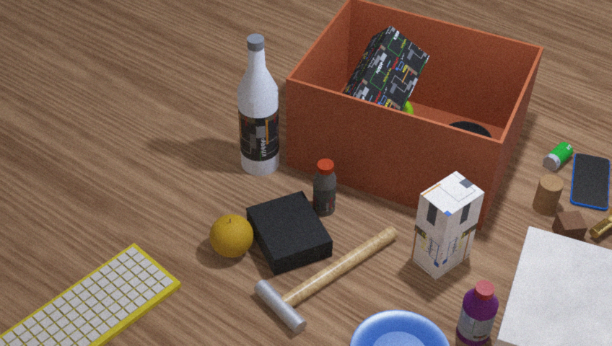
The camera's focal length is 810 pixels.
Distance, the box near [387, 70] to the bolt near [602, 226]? 49 centimetres
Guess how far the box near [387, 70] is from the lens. 147 centimetres
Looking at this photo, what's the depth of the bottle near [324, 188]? 147 centimetres
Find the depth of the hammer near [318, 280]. 138 centimetres
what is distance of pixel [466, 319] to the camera 129 centimetres
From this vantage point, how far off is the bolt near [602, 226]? 148 centimetres
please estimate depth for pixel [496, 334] 134 centimetres
